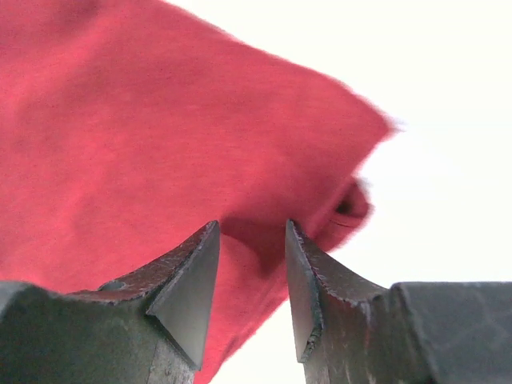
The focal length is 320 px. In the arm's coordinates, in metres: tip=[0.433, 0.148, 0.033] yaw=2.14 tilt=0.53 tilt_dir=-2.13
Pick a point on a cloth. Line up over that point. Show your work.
Cloth: pixel (150, 127)
Spot straight below the gripper: (252, 226)
Error right in the image ≈ -0.052 m
Error up in the image ≈ 0.045 m
Image right, in the arm's axes = (cos(yaw), sin(yaw)) = (cos(2.14), sin(2.14)) = (-0.539, 0.842)
Image up, in the arm's axes = (-sin(yaw), cos(yaw)) = (-0.842, -0.539)
Move = error right × image right + error up × image up = -0.052 × (-0.539, 0.842) + 0.045 × (-0.842, -0.539) = (-0.010, -0.068) m
Target = tip + move = (0.433, 0.148) + (-0.010, -0.068) = (0.423, 0.080) m
Length of the move = √((-0.010)² + (-0.068)²) = 0.069 m
Lined up to begin with (within 0.02 m)? 0.069 ≥ 0.02, so no
